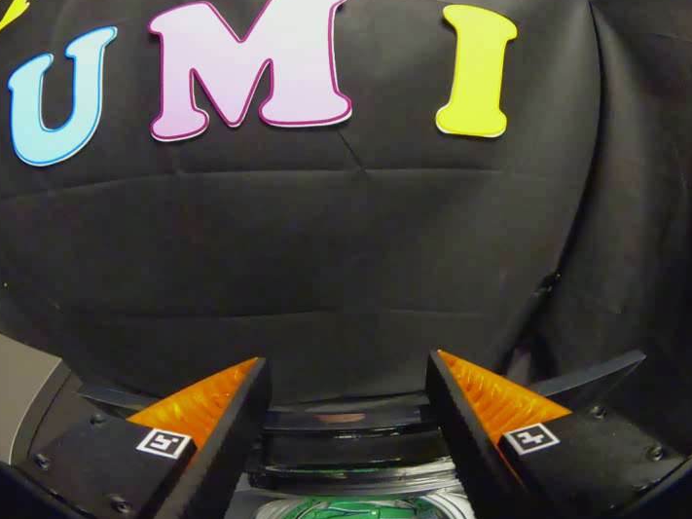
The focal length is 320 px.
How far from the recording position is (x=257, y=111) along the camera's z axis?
45.4cm

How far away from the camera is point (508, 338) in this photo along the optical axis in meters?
0.82

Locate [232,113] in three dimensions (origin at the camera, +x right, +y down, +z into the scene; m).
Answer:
(-0.189, -0.272, 0.450)

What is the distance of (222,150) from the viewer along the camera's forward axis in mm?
482

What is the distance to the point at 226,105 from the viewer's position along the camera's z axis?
1.445ft

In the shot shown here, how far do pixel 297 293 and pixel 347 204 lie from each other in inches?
9.31

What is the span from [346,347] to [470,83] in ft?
2.30

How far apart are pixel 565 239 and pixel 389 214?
471 mm

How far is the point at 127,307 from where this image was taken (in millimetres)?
624

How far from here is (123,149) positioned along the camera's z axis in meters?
0.45

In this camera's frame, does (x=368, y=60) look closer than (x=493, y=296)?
Yes

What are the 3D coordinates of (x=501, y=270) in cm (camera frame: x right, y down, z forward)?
(36.0, 3.3, 67.9)

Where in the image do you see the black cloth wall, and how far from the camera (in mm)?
[325,247], 603 mm

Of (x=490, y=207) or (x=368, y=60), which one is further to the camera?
(x=490, y=207)

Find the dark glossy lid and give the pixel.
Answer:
(353, 445)

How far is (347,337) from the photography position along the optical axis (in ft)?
2.39

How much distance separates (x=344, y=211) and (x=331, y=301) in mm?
226

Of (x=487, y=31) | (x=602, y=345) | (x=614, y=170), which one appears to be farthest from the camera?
(x=602, y=345)

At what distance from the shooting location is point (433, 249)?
0.63 metres
